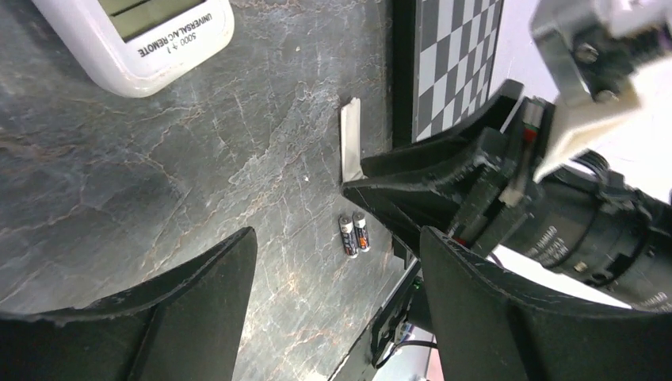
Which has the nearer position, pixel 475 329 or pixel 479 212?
pixel 475 329

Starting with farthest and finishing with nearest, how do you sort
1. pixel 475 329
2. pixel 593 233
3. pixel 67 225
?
pixel 593 233 → pixel 67 225 → pixel 475 329

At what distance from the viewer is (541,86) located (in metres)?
0.54

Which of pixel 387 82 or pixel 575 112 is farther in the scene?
pixel 387 82

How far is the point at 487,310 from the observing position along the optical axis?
0.261 ft

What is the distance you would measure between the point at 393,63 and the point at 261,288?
195mm

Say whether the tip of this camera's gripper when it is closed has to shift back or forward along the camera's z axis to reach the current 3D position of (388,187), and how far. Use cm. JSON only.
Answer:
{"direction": "forward", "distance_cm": 6.5}

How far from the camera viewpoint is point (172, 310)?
74mm

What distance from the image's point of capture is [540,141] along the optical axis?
159mm

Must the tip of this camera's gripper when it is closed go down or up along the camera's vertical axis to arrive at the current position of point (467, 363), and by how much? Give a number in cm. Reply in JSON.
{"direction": "down", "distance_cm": 2.8}

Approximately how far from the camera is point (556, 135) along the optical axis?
149 millimetres

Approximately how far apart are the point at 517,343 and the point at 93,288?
0.440ft

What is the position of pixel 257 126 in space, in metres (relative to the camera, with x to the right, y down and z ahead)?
(-0.041, -0.032, 0.167)

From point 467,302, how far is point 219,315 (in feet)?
0.23

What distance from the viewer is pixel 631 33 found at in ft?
0.36

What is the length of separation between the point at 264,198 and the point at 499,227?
0.402ft

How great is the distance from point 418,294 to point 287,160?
1.143 feet

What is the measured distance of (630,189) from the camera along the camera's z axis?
0.561 ft

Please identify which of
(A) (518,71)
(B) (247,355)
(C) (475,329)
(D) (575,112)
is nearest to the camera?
(C) (475,329)

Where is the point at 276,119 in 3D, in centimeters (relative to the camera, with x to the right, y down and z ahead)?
(-3.4, -3.7, 17.7)

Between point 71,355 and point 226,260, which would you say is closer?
point 71,355

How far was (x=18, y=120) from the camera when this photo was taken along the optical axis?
3.63 inches

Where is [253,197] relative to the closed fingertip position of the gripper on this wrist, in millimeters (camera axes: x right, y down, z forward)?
(-43, -16, 29)

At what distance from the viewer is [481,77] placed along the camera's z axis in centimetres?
46.4

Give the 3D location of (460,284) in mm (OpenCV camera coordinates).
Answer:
(34, 26, 97)

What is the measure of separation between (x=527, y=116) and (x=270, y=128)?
0.13 m

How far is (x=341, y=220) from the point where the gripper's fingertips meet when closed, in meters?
0.11
